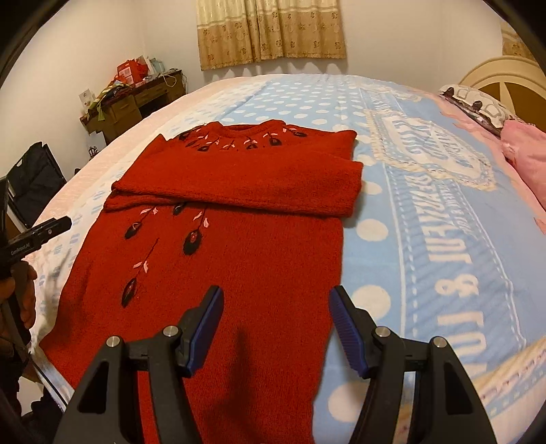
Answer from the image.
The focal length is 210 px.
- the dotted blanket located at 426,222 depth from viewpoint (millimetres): 182
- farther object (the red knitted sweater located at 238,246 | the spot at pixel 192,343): red knitted sweater located at 238,246
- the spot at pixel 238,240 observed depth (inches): 8
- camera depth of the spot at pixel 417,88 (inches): 54
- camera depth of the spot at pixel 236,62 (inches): 64
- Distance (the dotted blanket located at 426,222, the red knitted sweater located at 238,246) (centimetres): 20
